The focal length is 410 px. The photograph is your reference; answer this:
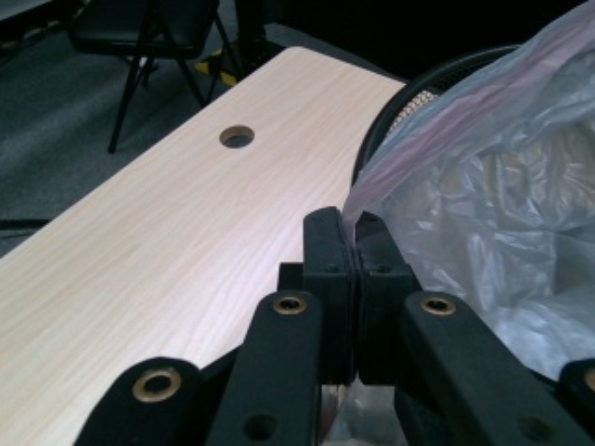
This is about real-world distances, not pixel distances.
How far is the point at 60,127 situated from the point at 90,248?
139.2 cm

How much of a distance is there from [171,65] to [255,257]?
1.653m

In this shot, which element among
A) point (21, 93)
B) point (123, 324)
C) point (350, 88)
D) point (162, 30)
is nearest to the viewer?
point (123, 324)

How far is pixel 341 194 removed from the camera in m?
0.506

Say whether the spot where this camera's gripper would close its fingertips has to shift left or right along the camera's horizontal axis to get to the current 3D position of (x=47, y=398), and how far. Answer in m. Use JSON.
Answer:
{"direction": "left", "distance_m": 0.238}

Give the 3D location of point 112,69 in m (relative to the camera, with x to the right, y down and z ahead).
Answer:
(-0.835, -0.694, 1.836)

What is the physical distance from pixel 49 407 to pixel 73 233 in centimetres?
20.0

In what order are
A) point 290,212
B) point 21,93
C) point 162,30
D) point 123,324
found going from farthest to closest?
point 21,93
point 162,30
point 290,212
point 123,324

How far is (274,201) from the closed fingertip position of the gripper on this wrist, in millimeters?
392

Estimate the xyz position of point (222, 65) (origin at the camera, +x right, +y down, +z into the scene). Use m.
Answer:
(-0.325, -0.681, 1.755)

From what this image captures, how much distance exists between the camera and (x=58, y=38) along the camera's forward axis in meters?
2.033

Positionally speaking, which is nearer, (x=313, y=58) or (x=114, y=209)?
(x=114, y=209)

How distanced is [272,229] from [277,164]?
0.357ft

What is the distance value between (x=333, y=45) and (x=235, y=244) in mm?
1385

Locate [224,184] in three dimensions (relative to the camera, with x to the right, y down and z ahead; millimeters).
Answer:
(-94, -49, 522)

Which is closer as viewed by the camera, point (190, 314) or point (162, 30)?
point (190, 314)

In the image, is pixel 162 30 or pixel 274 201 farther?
pixel 162 30

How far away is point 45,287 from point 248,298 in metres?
0.221

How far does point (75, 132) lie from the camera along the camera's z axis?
1579 mm

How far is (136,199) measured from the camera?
511mm

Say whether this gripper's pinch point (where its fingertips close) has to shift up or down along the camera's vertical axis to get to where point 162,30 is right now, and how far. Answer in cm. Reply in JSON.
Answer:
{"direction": "up", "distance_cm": 54.5}

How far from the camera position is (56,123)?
63.79 inches

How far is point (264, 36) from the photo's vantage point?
1739 mm

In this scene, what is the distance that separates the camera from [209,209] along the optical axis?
0.498 meters

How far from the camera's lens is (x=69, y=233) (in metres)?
0.483

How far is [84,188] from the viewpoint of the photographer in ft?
4.587

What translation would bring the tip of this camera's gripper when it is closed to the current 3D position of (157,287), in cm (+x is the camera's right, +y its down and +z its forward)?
(-16.1, 6.1, 32.0)
